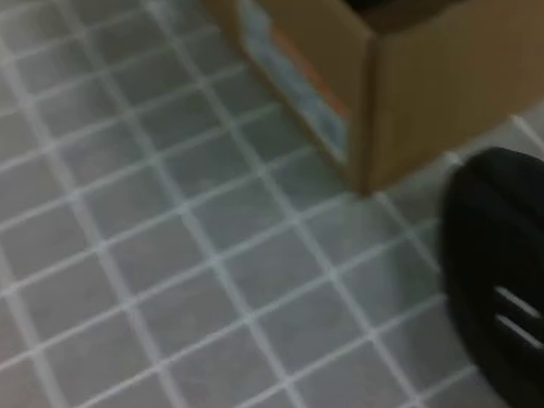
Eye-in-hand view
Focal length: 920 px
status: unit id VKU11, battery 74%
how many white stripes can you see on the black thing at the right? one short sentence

there are two white stripes on it.

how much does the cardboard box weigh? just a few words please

can't tell from a photo

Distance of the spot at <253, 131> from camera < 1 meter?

Yes.

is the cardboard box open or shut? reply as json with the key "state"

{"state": "open"}

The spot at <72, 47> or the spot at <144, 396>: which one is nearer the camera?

The spot at <144, 396>.

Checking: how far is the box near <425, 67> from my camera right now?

Roughly 0.409 meters.

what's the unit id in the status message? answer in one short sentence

the unit id is VKU11.

